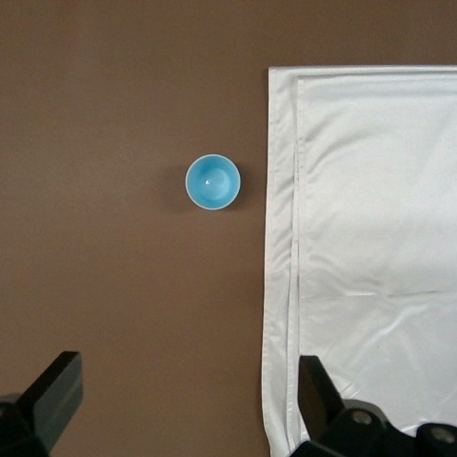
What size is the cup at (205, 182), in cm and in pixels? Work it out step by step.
Real span ≈ 8.7 cm
Edges: (185, 182), (241, 182)
Span in the image = 241 - 185 = 56 px
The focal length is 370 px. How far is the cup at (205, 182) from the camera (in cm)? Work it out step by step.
Distance = focal length * real span / span in the image = 370 * 8.7 / 56 = 57.5 cm
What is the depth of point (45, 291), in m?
0.619
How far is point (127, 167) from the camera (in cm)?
59.9
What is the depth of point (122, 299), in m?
0.619
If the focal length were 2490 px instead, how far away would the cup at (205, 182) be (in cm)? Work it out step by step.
Distance = focal length * real span / span in the image = 2490 * 8.7 / 56 = 386.8 cm
